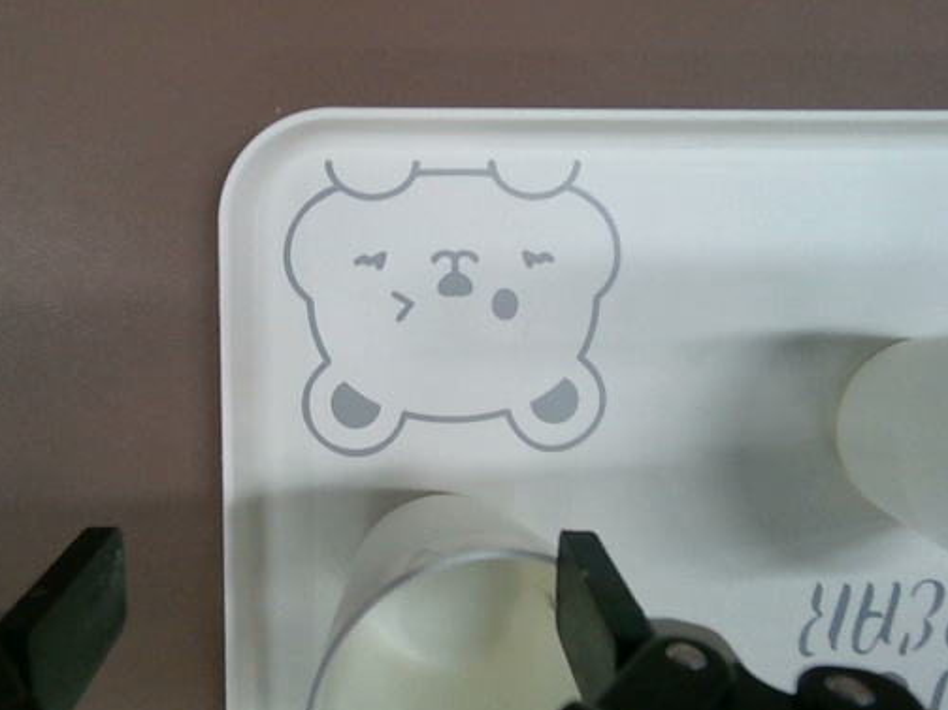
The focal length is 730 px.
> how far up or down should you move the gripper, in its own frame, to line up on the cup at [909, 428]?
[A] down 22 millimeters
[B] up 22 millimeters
B
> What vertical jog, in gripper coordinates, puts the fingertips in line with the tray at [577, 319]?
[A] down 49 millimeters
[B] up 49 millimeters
B
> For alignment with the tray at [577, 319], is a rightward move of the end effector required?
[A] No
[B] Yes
B
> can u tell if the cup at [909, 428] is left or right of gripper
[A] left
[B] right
B
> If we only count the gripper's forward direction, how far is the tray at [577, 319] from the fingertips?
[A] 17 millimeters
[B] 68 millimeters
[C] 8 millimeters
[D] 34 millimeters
B
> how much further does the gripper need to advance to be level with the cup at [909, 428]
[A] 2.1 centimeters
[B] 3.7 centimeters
B
